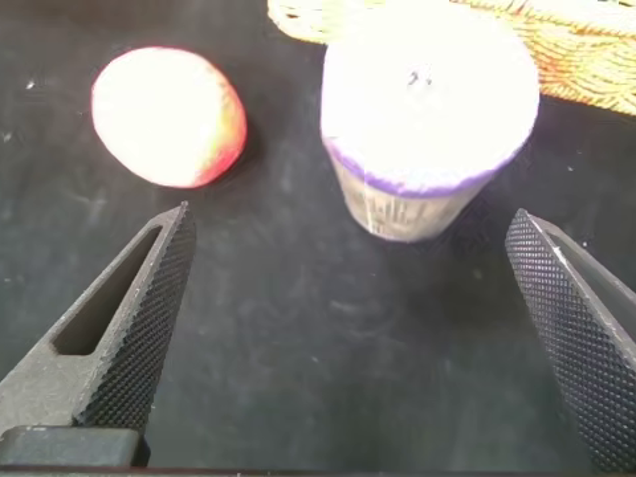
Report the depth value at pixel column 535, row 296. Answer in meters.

0.113 m

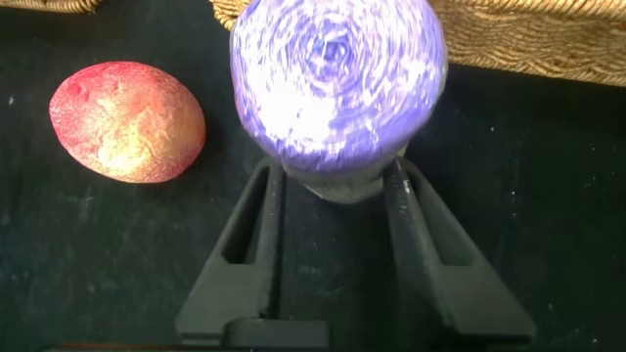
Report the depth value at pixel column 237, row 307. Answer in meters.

0.070 m

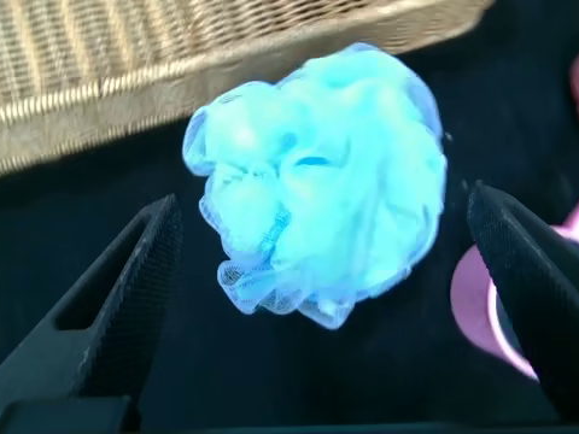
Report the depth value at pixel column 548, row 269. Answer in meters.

0.085 m

